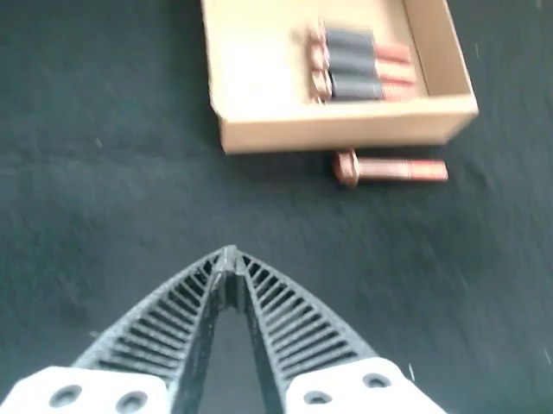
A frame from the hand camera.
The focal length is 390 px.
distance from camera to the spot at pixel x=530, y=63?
12.6 inches.
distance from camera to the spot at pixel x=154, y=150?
10.7 inches.
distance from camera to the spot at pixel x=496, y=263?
9.5 inches.
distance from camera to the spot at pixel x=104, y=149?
10.7 inches.
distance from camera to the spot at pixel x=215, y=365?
8.4 inches.
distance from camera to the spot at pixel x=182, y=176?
10.4 inches.
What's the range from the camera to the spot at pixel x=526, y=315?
9.0 inches.
